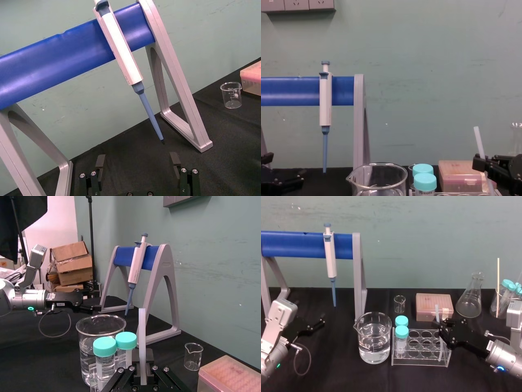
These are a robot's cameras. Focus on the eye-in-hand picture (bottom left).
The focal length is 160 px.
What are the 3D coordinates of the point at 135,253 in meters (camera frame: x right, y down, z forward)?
(0.010, -0.121, 0.455)

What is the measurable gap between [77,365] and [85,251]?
1.645 metres

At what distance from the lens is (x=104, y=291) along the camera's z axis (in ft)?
2.132

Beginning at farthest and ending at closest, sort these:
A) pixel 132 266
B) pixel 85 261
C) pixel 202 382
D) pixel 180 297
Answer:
pixel 85 261
pixel 180 297
pixel 132 266
pixel 202 382

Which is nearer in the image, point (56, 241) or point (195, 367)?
point (195, 367)

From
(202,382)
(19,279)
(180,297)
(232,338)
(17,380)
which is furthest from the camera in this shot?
(19,279)

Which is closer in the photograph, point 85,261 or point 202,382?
point 202,382

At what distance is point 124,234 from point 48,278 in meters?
1.463

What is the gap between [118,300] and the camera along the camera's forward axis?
0.858m

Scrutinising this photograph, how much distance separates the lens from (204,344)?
45.7 centimetres

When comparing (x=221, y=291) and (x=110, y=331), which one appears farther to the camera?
(x=221, y=291)

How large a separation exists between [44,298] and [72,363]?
18.4 centimetres

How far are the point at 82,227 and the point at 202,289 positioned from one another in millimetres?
2066

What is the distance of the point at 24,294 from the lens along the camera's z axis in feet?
1.356

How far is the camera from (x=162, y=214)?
0.898m

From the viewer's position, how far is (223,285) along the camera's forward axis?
2.176 feet

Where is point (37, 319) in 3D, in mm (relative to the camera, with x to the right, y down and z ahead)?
(-362, 88, 610)

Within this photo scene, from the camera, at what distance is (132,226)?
3.833 feet

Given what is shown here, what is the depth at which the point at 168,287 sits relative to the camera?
46.1 centimetres

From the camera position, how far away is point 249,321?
1.966 ft

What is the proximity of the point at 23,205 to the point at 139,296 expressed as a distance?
99.4 cm

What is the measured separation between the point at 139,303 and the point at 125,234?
1.826 feet

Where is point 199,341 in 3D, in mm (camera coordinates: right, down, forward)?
(200, 132, 473)
